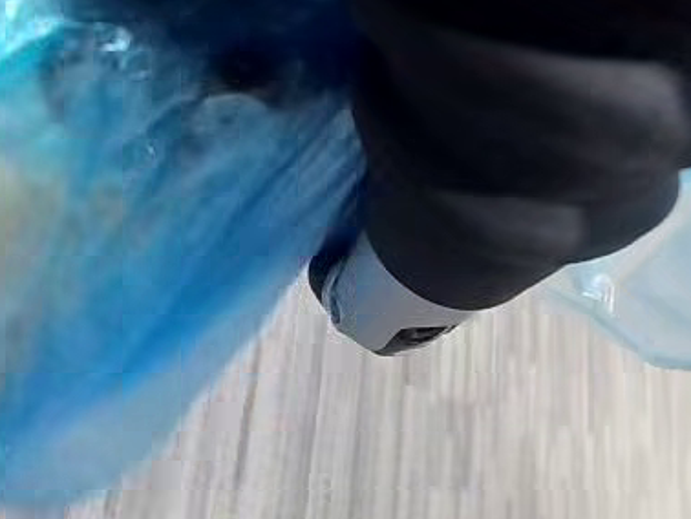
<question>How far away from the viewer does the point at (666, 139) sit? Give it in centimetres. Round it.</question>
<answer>6</answer>
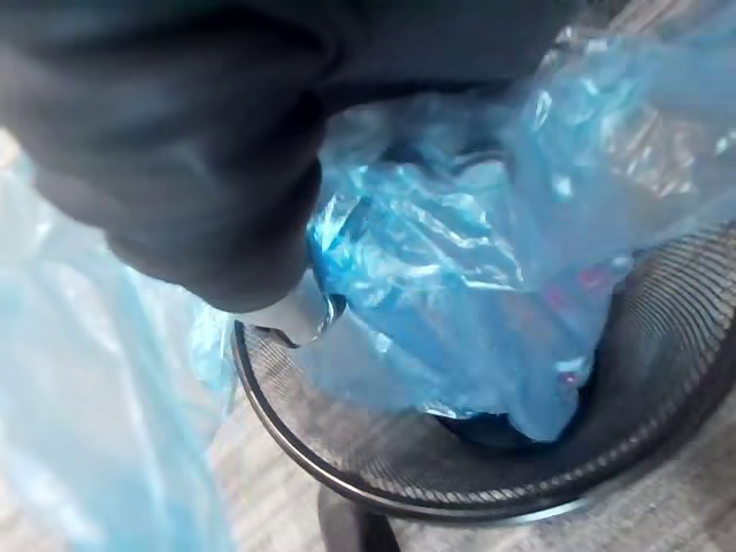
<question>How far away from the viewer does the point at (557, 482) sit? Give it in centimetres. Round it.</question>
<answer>17</answer>
